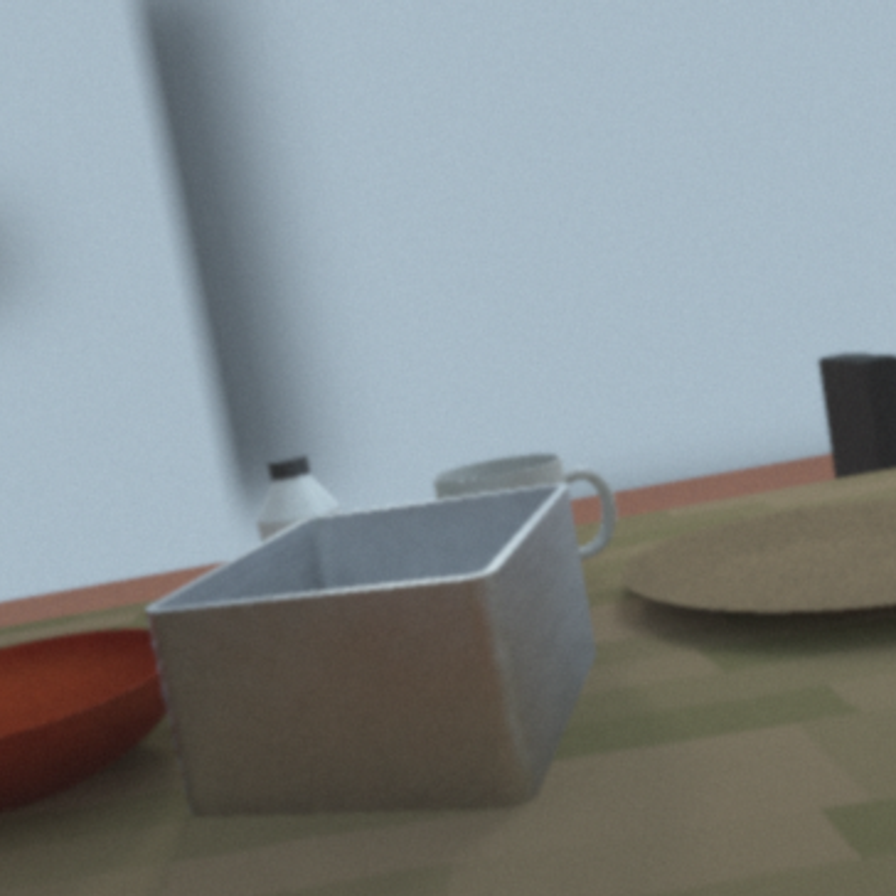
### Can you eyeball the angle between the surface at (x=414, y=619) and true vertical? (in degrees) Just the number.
0

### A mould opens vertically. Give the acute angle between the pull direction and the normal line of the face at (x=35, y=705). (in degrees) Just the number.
35

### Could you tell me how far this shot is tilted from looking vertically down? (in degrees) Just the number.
84

